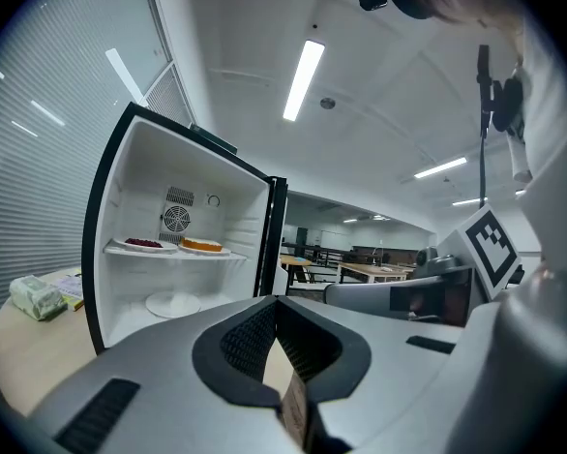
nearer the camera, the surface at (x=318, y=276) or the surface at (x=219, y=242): The surface at (x=219, y=242)
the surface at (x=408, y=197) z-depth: 3.88 m
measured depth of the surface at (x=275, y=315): 0.10 m
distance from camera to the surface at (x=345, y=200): 3.43 m
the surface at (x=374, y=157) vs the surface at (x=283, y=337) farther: The surface at (x=374, y=157)
